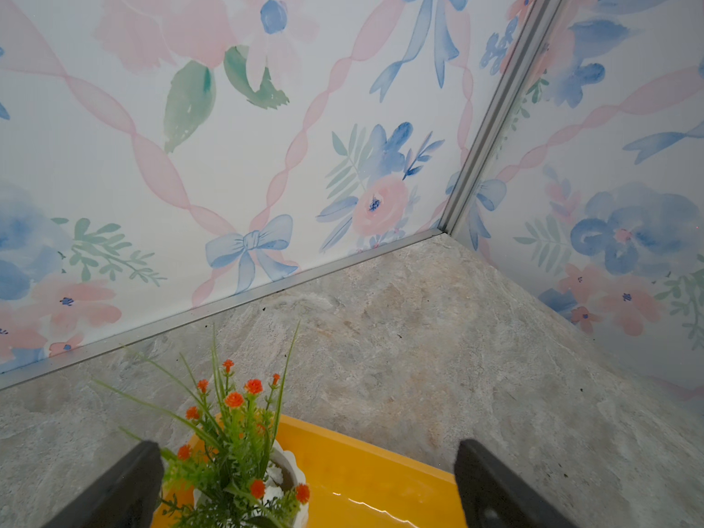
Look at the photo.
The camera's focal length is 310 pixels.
Under 20 centimetres from my fingertips to the potted gypsophila? Return a boolean. -> True
How far are the gripper fingertips from the red-blossomed pot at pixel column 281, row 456? Round it. Use a full sentence. -> The straight-line distance between the gripper tips and the red-blossomed pot is 18 centimetres.
